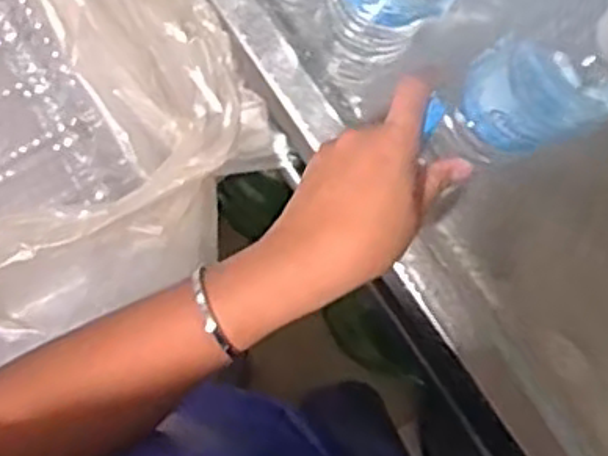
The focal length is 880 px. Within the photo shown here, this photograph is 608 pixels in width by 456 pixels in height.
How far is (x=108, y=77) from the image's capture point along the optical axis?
698 mm

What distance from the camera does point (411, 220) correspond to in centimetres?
47.6

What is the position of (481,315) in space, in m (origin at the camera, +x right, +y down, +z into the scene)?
(0.110, 0.054, 0.576)

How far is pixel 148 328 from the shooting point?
17.71 inches

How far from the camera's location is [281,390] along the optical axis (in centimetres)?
131.8

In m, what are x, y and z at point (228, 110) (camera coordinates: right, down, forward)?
(-0.055, -0.083, 0.609)

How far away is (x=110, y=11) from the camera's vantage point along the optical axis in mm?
645

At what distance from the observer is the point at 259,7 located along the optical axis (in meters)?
0.574

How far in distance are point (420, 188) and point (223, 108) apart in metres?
0.180

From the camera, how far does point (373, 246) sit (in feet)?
1.530

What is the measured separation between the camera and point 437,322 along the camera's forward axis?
0.570m

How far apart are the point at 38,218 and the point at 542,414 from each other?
35.9cm

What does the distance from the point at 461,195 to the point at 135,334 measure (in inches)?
9.55

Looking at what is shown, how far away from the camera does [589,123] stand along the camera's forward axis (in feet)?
1.452

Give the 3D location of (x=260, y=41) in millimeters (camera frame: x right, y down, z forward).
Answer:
(-30, -124, 575)
